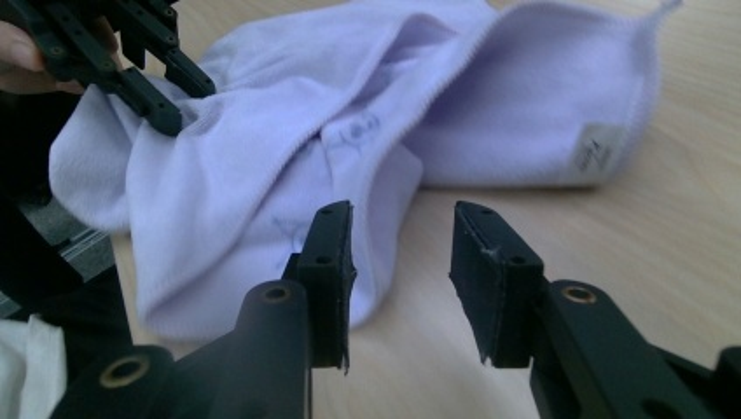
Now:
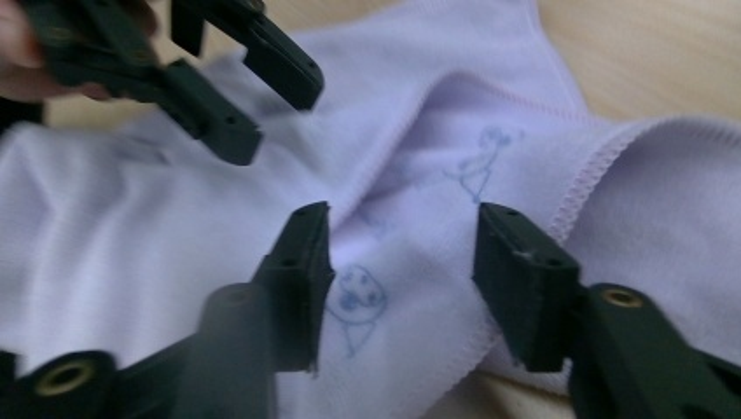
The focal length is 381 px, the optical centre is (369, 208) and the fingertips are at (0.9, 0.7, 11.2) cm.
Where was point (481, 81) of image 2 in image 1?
[439, 22]
